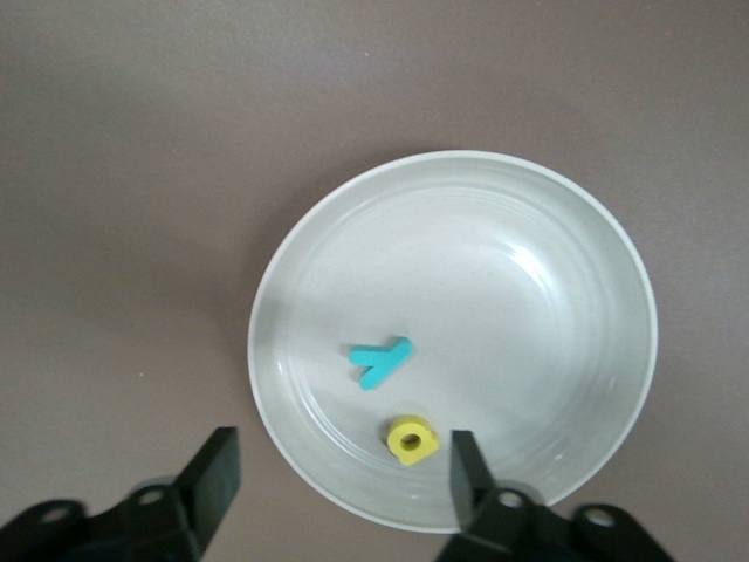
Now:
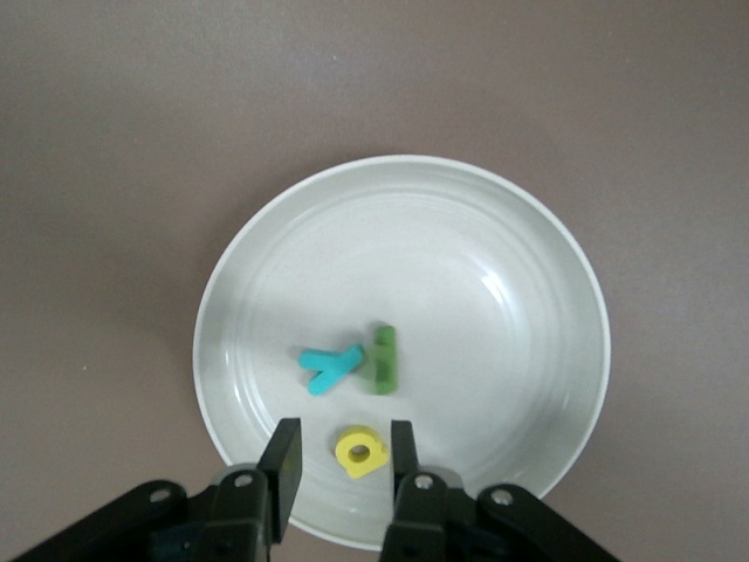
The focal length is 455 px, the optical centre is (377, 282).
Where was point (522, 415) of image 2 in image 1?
[568, 397]
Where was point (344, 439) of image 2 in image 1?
[395, 429]
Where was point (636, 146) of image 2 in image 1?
[677, 123]
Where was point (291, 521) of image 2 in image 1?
[348, 508]
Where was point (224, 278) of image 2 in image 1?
[272, 283]
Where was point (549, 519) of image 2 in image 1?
on the gripper
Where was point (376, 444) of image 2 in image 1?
[426, 432]
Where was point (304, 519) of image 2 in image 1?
[360, 506]
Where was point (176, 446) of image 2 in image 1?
hidden
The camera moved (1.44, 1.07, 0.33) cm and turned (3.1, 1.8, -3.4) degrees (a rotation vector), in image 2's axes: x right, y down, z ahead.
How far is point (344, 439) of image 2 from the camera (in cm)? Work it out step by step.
In image 1: (395, 429)
Lens distortion: small
Without the rotation = (395, 429) rotated by (-3.1, -1.8, 3.4) degrees = (371, 457)
Disparity in x = 371 − 344 = 27 px
Pixels from centre = 371 − 377 = -6 px
Depth = (focal length × move right − pixels from centre × move ahead) ÷ disparity = (455 × 1.44 − (-6) × 0.33) ÷ 27 = (655.2 − (-1.98)) ÷ 27 = 657.18 ÷ 27 = 24.3 cm
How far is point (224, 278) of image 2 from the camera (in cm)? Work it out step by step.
In image 1: (272, 283)
Lens distortion: small
Without the rotation = (272, 283) rotated by (-3.1, -1.8, 3.4) degrees = (256, 301)
Disparity in x = 256 − 224 = 32 px
Pixels from centre = 256 − 377 = -121 px
Depth = (focal length × move right − pixels from centre × move ahead) ÷ disparity = (455 × 1.44 − (-121) × 0.33) ÷ 32 = (655.2 − (-39.93)) ÷ 32 = 695.13 ÷ 32 = 21.7 cm
